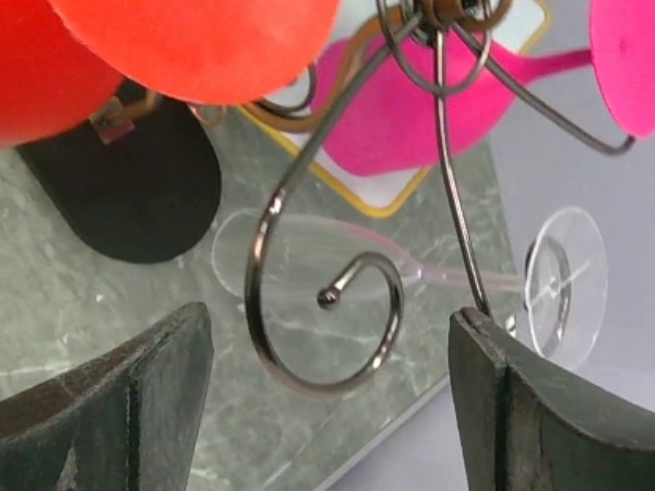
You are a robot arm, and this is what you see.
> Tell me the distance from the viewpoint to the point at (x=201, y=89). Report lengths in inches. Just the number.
5
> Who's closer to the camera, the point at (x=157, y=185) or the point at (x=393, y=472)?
point at (x=157, y=185)
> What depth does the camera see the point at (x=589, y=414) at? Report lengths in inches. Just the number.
3
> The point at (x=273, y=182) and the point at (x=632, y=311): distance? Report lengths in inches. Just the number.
17
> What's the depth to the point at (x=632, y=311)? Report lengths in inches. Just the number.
27
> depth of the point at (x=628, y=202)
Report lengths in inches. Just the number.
25
